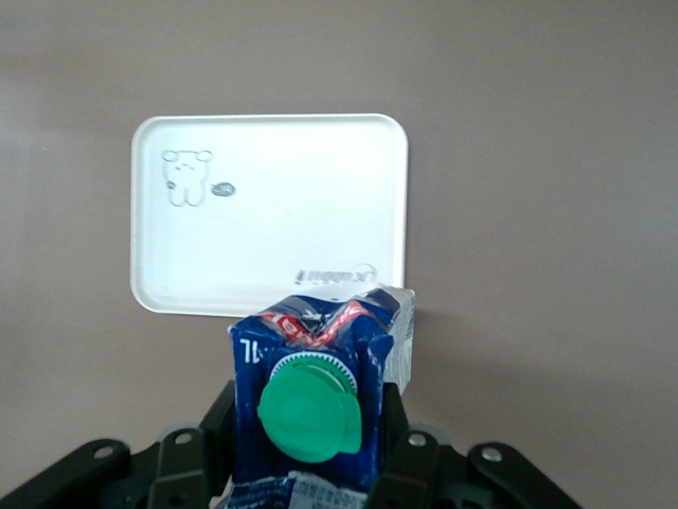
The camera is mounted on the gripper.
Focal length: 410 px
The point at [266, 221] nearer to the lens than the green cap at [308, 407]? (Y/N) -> N
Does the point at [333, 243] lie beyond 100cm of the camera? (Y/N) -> N
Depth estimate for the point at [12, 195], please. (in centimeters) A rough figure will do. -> 51cm
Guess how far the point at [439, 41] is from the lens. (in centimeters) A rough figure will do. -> 43cm
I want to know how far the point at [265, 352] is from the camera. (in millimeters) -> 129mm
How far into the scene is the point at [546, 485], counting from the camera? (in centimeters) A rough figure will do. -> 10cm
